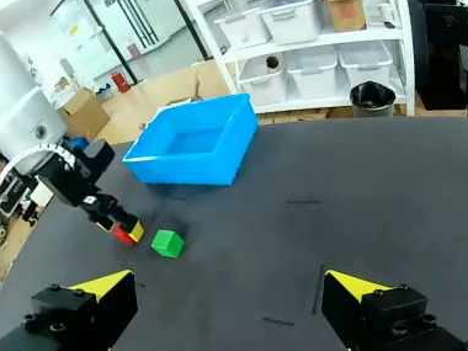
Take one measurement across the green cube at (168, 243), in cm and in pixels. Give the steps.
Actual span ≈ 4.6 cm
Edge pixels: (154, 236), (183, 251)
Apparent span = √((183 − 154)² + (251 − 236)²) = 33 px
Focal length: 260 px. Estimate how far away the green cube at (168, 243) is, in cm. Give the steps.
Depth = focal length × actual span / apparent span = 260 × 4.6 / 33 = 36.2 cm
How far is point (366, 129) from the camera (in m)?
0.387
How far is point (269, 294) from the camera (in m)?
0.274
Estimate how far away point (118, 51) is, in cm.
349.2
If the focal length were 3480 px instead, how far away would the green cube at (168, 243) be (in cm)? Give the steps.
Depth = focal length × actual span / apparent span = 3480 × 4.6 / 33 = 485.1 cm
